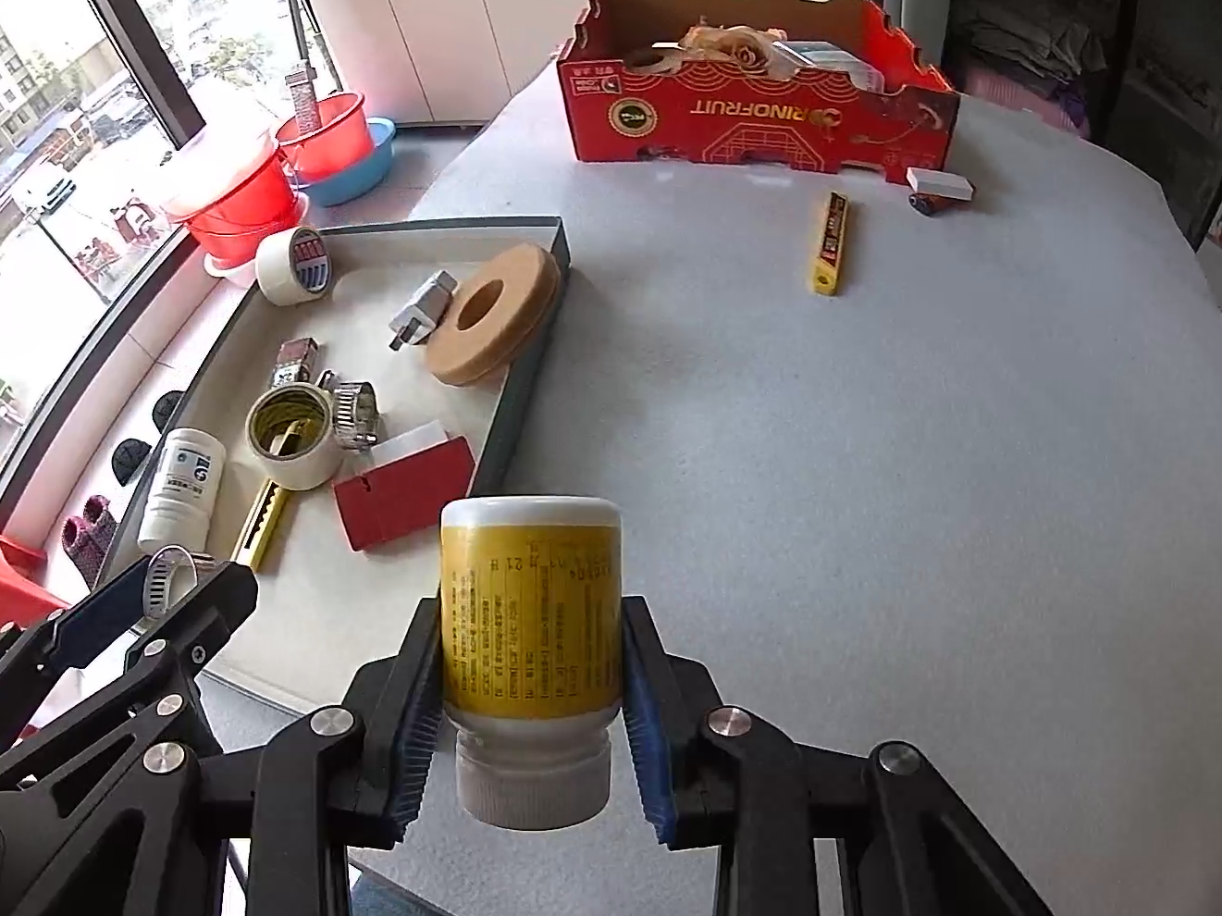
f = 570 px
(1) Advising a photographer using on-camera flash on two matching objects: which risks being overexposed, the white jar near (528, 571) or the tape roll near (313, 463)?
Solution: the white jar
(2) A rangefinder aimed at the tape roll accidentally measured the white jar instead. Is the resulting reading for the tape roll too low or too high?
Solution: too low
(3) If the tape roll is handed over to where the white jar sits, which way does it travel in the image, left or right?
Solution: right
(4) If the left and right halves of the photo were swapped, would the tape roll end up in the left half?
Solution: no
